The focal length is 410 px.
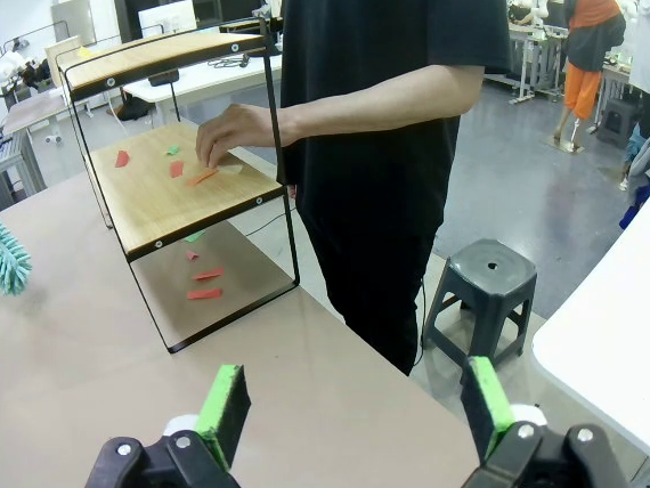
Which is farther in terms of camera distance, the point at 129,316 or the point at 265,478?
the point at 129,316

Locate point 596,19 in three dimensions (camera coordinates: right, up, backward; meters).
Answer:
(1.869, 1.557, -2.083)

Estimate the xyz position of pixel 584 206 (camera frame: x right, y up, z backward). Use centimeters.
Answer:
(159.5, 23.1, -217.5)

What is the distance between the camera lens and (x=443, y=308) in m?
1.418

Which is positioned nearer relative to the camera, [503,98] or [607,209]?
[607,209]

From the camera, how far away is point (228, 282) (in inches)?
23.88

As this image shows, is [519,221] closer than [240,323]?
No

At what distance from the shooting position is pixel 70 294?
60.2cm

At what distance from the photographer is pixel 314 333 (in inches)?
20.21

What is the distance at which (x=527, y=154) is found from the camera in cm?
279.5

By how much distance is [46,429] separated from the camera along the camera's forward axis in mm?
393

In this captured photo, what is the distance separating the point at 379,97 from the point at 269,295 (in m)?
0.305

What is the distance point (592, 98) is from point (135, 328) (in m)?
3.340

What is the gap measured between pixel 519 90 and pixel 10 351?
508.0cm

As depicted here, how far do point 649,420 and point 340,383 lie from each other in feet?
1.250

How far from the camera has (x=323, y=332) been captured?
0.512 m

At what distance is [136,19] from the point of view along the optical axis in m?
5.195

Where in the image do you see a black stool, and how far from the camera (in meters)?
(489, 285), 1.173 meters
